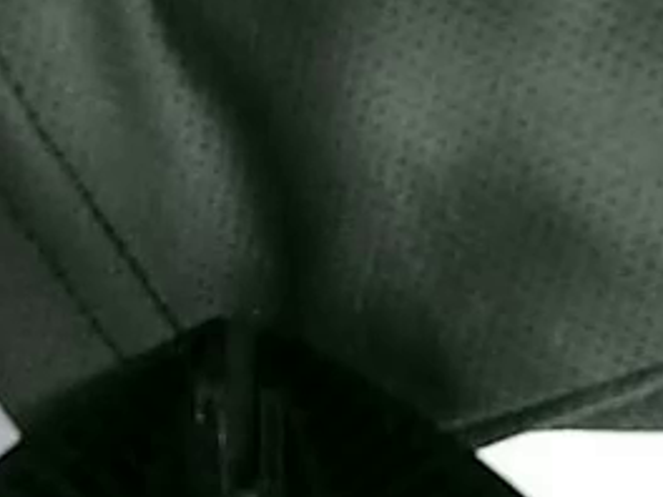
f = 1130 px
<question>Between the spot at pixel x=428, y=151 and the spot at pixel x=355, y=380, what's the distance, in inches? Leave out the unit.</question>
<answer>1.1</answer>
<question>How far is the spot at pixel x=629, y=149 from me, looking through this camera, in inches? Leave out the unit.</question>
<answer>5.1</answer>
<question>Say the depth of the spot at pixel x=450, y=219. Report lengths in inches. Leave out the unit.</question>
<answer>5.3</answer>
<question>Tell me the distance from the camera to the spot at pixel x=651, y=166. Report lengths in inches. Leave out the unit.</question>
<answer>5.1</answer>
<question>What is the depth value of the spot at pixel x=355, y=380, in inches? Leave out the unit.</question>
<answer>4.8</answer>
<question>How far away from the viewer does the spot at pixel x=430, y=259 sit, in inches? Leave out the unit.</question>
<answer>5.4</answer>
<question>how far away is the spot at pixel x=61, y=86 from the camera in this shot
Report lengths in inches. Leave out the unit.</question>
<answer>5.2</answer>
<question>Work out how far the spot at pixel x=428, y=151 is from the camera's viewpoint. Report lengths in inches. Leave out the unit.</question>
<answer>5.1</answer>
